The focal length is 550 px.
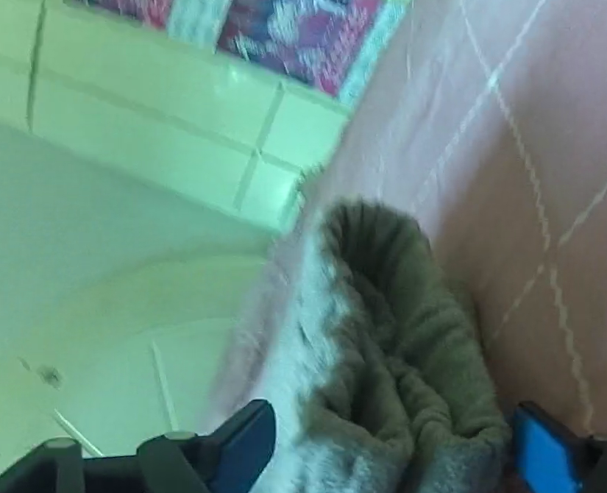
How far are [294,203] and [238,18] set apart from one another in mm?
684

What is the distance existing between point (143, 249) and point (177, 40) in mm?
712

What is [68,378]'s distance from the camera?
4.501 feet

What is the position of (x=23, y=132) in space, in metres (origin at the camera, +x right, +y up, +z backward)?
(-1.165, 0.475, -2.031)

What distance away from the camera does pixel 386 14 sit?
5.263ft

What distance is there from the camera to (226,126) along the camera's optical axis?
193.9cm

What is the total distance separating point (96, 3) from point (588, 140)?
6.288 feet

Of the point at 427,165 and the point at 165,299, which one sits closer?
the point at 427,165

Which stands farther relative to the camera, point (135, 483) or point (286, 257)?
point (286, 257)

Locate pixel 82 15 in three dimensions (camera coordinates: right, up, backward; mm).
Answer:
(-810, 820, -1731)

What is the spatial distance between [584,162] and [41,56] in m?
2.117

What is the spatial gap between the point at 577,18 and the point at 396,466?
22.2cm

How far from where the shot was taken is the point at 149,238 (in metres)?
1.872

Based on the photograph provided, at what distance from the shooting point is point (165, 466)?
0.282 ft

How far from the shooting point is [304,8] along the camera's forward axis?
1637 millimetres

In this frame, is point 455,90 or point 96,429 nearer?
point 455,90

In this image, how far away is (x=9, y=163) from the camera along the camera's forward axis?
6.175 feet

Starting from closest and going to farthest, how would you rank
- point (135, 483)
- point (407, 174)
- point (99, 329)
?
point (135, 483), point (407, 174), point (99, 329)

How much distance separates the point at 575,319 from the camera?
0.509 ft

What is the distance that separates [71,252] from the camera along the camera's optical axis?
66.72 inches

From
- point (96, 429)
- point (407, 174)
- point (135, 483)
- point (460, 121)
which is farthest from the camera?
point (96, 429)

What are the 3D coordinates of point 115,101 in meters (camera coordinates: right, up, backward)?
(-0.714, 0.541, -1.928)

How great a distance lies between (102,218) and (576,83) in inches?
72.66
